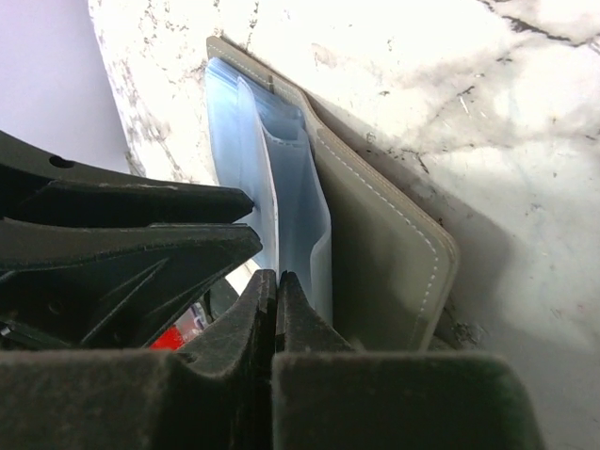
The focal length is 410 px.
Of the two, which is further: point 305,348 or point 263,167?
point 263,167

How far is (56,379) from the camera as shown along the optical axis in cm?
3.2

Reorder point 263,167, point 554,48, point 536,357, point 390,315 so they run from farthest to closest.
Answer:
point 263,167
point 390,315
point 536,357
point 554,48

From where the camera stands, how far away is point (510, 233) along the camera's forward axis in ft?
0.289

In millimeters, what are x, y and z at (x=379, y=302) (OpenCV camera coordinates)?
(23, 23, 122)

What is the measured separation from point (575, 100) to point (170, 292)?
14.9 cm

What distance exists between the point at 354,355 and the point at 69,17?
0.707 metres

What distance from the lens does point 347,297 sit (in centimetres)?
13.7

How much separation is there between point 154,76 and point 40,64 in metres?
0.377

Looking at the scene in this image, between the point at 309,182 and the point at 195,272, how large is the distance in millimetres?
65

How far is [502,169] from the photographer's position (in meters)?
0.085

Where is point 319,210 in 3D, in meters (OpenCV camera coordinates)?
(0.006, -0.005, 0.129)

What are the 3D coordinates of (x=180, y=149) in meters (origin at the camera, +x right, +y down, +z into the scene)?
(-0.098, -0.062, 0.332)

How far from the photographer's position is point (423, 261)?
4.02 inches

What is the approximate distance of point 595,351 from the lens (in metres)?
0.080

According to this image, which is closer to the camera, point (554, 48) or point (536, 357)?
point (554, 48)

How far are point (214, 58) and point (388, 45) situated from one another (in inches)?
4.04

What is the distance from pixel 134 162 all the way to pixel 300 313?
1.984ft

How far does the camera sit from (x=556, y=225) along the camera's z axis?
0.079 meters

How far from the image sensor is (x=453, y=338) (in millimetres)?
115

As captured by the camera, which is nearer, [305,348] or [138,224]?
[305,348]

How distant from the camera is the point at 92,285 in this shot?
15.3 cm

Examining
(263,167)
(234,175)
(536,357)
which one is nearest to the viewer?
(536,357)
